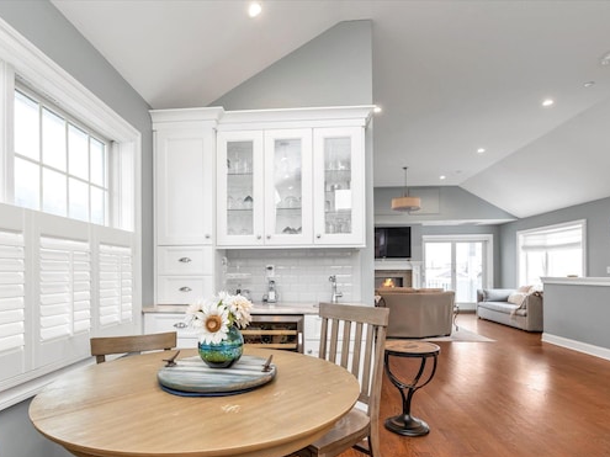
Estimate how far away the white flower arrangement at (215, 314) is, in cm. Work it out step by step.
Opposite edges: (185, 318), (251, 318)
Actual size ~ 24.4 cm
Size in pixels = 251 - 185 = 66 px
Focal length ~ 360 px
Depth = focal length * actual size / size in pixels = 360 * 24.4 / 66 = 133.1 cm
